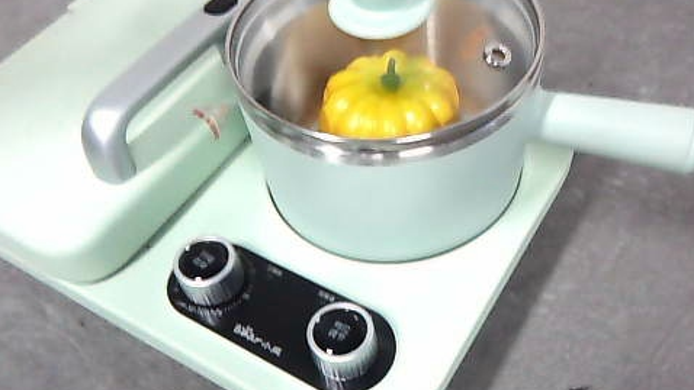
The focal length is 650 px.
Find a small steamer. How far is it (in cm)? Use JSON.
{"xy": [397, 189], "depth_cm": 30.5}
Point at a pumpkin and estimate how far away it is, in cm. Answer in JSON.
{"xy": [389, 94], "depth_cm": 35.5}
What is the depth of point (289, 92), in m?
0.366
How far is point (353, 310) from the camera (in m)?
0.318
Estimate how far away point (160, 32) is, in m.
0.436
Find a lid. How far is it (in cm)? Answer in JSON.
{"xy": [382, 21], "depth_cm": 30.2}
